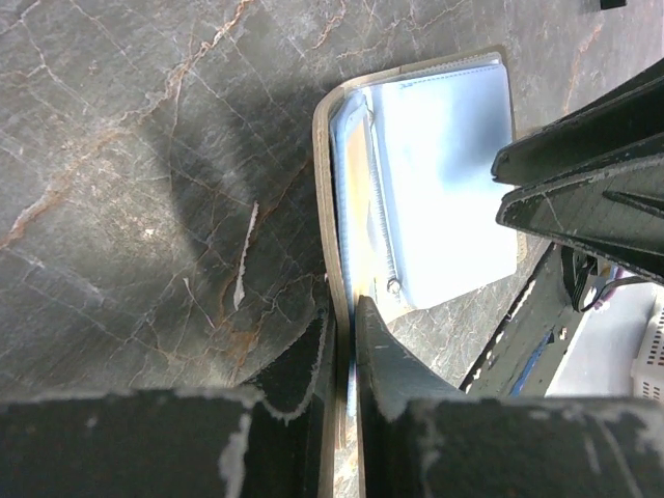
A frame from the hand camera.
Q1. Which of these is closer to the viewer: point (62, 84) or point (339, 457)?
A1. Point (62, 84)

Q2. Give me the direct distance from point (208, 217) to point (339, 457).
A2. Approximately 0.121 meters

Q3. How far are point (22, 54) and point (311, 209) from each other?
A3. Approximately 0.092 meters

Q4. Could you estimate how far point (22, 54) is from the camera?
A4. Approximately 0.098 meters

Q5. Camera distance of point (208, 217)?
A5. Approximately 0.134 meters

